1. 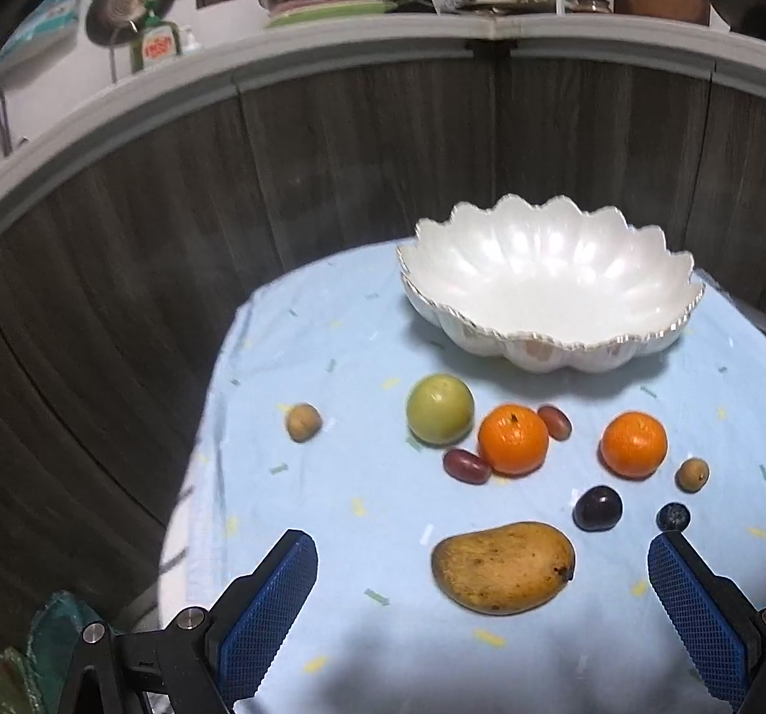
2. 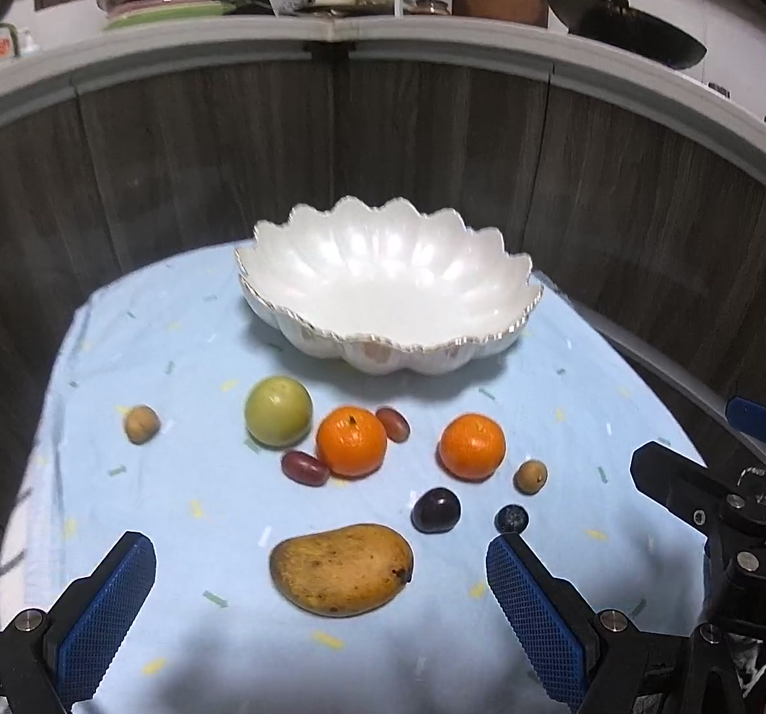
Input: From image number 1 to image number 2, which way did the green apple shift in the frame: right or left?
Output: left
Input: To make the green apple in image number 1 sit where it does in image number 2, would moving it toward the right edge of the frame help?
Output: no
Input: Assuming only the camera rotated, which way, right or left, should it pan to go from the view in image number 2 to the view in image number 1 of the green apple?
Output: left
